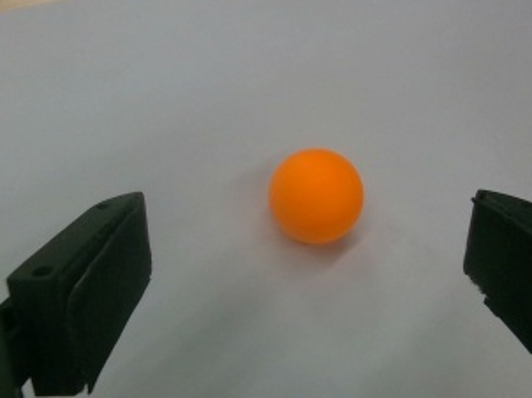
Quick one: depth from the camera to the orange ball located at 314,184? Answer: 15cm.
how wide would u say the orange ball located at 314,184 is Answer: 4cm.
